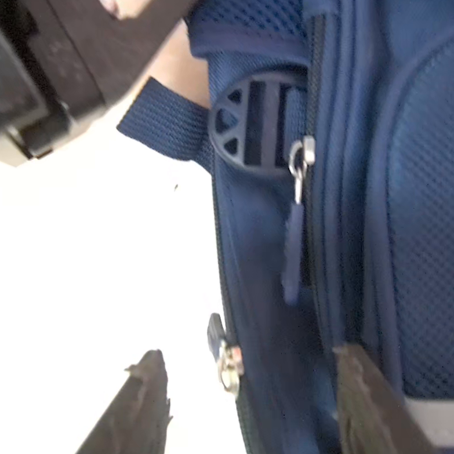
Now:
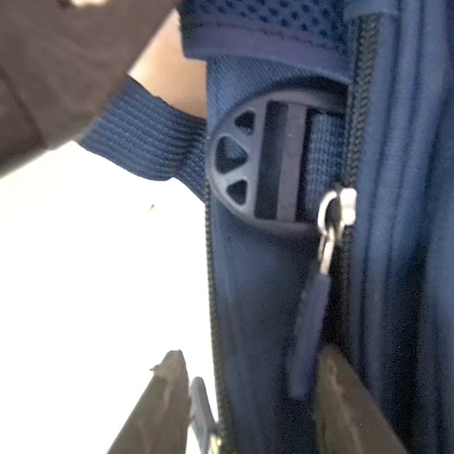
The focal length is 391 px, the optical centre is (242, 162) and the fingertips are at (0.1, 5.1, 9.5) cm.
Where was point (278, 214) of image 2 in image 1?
[261, 162]
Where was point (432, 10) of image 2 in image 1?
[361, 8]
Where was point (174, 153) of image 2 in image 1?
[192, 138]
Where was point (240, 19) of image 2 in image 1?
[229, 25]
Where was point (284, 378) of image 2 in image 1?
[280, 289]
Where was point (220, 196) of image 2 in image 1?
[219, 151]
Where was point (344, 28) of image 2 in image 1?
[304, 26]
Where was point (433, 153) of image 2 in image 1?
[370, 108]
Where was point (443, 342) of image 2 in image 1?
[376, 240]
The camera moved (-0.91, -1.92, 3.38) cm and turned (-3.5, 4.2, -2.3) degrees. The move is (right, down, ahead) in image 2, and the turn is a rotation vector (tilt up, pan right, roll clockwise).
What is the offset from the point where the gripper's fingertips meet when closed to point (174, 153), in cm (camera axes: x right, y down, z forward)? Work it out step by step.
Match in image 1: (192, 138)
Lens distortion: small
With the camera's turn undone = (192, 138) rotated by (3.5, -4.2, 2.3) degrees = (164, 111)
Shift in y = 111 − 153 = -42 px
Pixels from centre = 111 − 162 = -51 px
Depth = (focal length × move down − pixels from centre × move ahead) / shift = (391 × (-1.92) − (-51) × 3.38) / (-42) = (-750.72 − (-172.38)) / (-42) = -578.34 / (-42) = 13.8 cm
Right of the camera = (x − centre x) × depth / focal length = (174 − 242) × 13.8 / 391 = -2.4 cm
Down from the camera = (y − centre y) × depth / focal length = (153 − 162) × 13.8 / 391 = -0.3 cm
Offset = (right, down, depth) − fingertips = (-2.4, -0.3, 13.8) − (0.1, 5.1, 9.5) = (-2.5, -5.4, 4.3) cm
Between the fingers? no
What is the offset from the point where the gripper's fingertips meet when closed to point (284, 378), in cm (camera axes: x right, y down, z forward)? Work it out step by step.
Match in image 1: (280, 289)
Lens distortion: small
With the camera's turn undone = (280, 289) rotated by (3.5, -4.2, 2.3) degrees = (246, 263)
Shift in y = 263 − 378 = -115 px
Pixels from centre = 263 − 162 = 101 px
Depth = (focal length × move down − pixels from centre × move ahead) / shift = (391 × (-1.92) − 101 × 3.38) / (-115) = (-750.72 − 341.38) / (-115) = -1092.1 / (-115) = 9.5 cm
Right of the camera ≈ 1.0 cm
Down from the camera ≈ 4.9 cm
Offset = (right, down, depth) − fingertips = (1.0, 4.9, 9.5) − (0.1, 5.1, 9.5) = (0.9, -0.2, 0.0) cm
Between the fingers? yes
